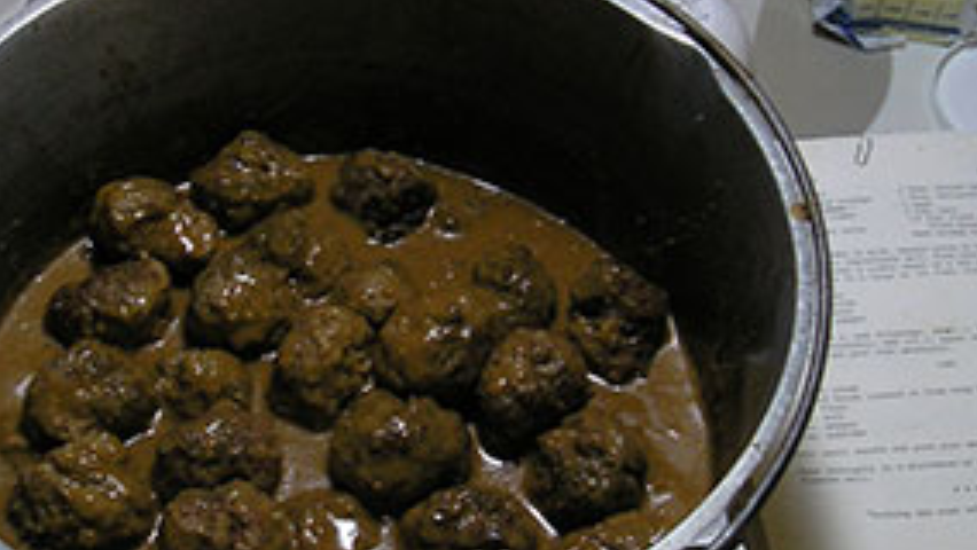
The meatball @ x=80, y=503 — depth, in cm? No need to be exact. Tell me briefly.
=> The range from the camera to the meatball @ x=80, y=503 is 76 centimetres.
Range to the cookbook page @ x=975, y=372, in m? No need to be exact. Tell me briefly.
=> The cookbook page @ x=975, y=372 is at a depth of 0.83 metres.
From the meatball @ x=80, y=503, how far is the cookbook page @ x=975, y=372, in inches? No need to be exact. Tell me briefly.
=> The distance from the meatball @ x=80, y=503 to the cookbook page @ x=975, y=372 is 13 inches.
